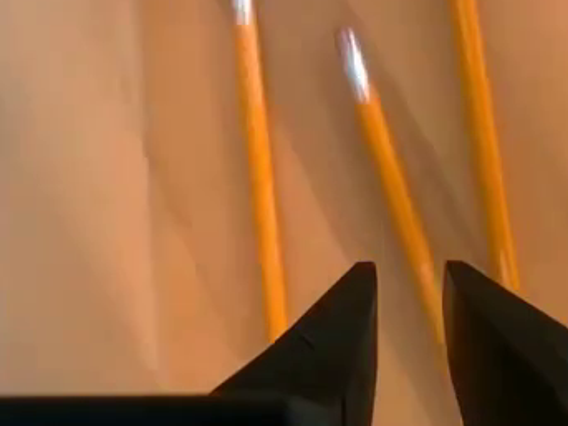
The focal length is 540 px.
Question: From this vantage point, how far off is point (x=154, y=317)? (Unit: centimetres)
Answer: About 21.8 cm

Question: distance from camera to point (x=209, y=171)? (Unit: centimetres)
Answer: About 20.2 cm

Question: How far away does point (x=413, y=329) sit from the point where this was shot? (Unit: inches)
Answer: About 7.6 in

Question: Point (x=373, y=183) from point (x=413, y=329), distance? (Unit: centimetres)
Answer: About 5.6 cm

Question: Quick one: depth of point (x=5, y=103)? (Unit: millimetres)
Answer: About 216 mm

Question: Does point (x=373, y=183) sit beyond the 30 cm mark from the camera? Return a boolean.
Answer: False

